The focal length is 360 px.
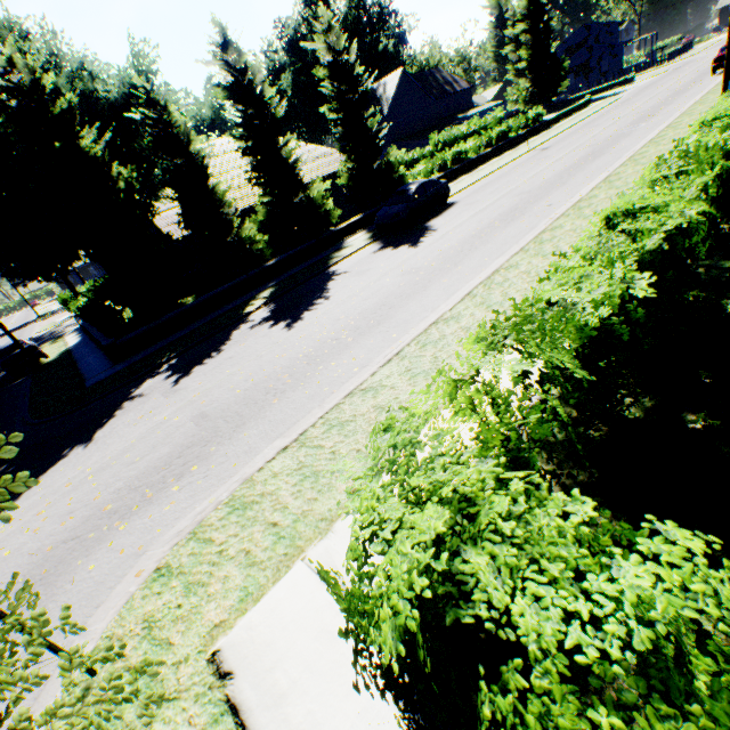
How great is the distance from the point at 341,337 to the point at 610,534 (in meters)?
8.12

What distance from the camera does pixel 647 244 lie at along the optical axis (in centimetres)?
432

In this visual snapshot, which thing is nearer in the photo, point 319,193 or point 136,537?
point 136,537

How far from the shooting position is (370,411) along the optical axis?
615cm

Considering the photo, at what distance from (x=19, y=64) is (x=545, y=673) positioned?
66.4 feet

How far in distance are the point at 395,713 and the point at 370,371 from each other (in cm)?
524

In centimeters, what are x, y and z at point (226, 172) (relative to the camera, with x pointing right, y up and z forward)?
(-851, 1181, 2242)

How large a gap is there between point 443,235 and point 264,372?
9.51 m

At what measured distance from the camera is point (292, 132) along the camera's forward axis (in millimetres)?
62344

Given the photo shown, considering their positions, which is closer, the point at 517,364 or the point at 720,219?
the point at 517,364

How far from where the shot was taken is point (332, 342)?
30.8 feet

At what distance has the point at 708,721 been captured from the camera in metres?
1.25

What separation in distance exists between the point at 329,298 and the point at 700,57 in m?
61.6

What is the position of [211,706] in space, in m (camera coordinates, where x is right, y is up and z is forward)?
(-1.36, -3.03, 3.24)

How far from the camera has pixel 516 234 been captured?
1172cm

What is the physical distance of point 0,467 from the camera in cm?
989

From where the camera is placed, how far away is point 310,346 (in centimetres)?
967

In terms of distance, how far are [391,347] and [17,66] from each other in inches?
647

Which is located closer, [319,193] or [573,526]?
[573,526]

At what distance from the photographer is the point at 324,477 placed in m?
5.19

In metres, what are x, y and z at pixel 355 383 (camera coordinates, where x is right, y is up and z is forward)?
(-0.19, -0.36, 7.07)

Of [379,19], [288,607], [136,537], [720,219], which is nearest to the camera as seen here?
[288,607]

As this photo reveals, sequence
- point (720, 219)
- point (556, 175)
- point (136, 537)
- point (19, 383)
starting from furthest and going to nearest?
point (19, 383), point (556, 175), point (720, 219), point (136, 537)
